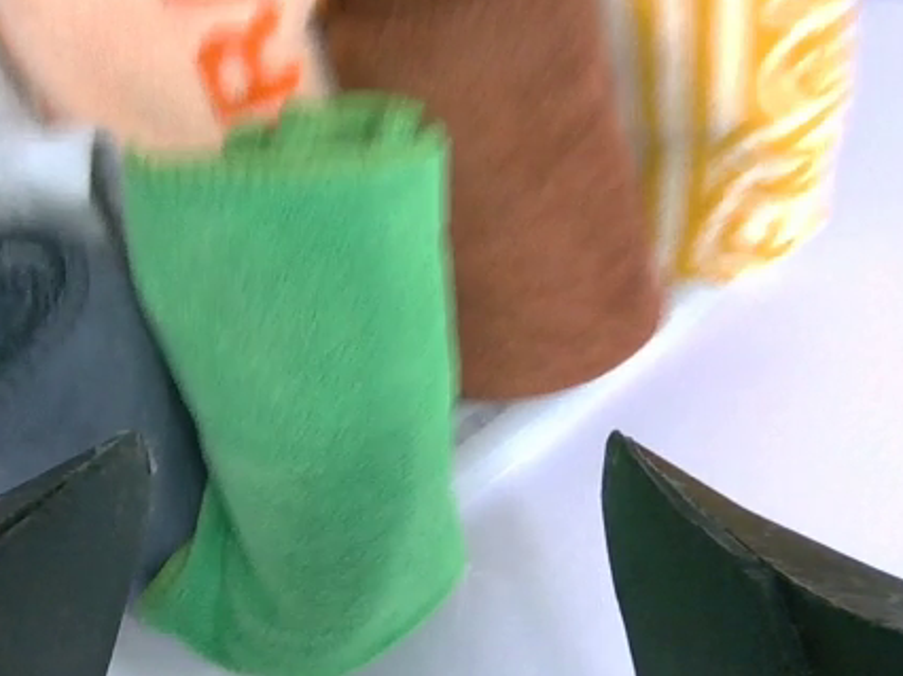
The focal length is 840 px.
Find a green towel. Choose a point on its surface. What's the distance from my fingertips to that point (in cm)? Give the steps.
Where the fingertips would meet: at (370, 457), depth ≈ 14.9 cm
Green towel: at (287, 253), depth ≈ 17.1 cm
Ahead = object depth − fingertip depth = 17.1 − 14.9 = 2.2 cm
Right of the fingertips ≈ -1.8 cm
Down from the fingertips ≈ -3.9 cm
Total distance = √(ahead² + right² + down²) = √(2.2² + (-1.8)² + (-3.9)²) = 4.8 cm
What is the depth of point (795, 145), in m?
0.28
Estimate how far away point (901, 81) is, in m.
0.46
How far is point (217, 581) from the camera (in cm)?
23.4
